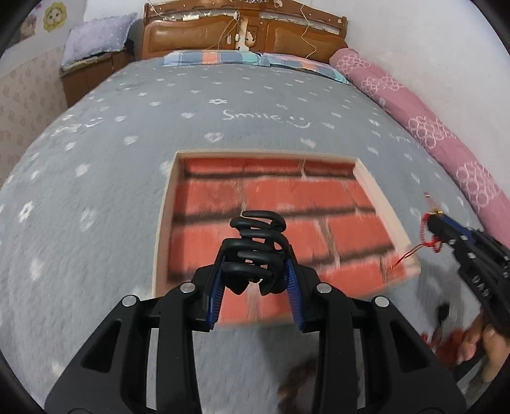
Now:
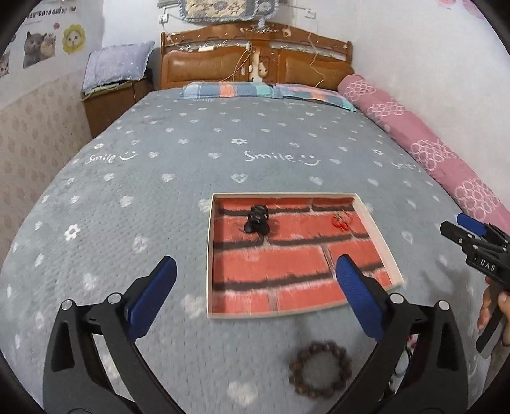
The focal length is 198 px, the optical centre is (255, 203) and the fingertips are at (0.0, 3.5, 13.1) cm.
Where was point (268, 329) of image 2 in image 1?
[246, 342]
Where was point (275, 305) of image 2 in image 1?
[256, 310]
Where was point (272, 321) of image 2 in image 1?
[252, 331]
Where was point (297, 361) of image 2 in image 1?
[288, 384]
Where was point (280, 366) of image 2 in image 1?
[264, 391]
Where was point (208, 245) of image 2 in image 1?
[163, 216]
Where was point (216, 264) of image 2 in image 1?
[175, 244]
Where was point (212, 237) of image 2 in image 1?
[170, 206]
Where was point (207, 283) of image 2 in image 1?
[155, 270]
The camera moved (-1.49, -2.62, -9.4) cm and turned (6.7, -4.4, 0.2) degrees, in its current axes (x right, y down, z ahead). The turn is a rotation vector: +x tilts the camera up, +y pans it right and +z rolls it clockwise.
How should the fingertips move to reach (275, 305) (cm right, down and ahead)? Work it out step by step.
Same point in image 1: (256, 310)
Lens distortion: too large to triangulate
Depth ~ 26.5 cm
Right of the camera ~ 3.0 cm
Down from the camera ~ 15.4 cm
From the fingertips = (right, down, depth) - fingertips = (3.0, 15.4, 26.5) - (0.0, 3.5, 13.1) = (3.0, 11.9, 13.4) cm
Would the fingertips close on that exact spot? no
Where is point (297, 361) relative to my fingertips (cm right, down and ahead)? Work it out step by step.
Same point in image 1: (288, 384)
Lens distortion: too large to triangulate
Depth ~ 19.7 cm
Right of the camera ~ 5.7 cm
Down from the camera ~ 21.4 cm
From the fingertips = (right, down, depth) - fingertips = (5.7, 21.4, 19.7) - (0.0, 3.5, 13.1) = (5.7, 17.9, 6.6) cm
Would the fingertips close on that exact spot? no
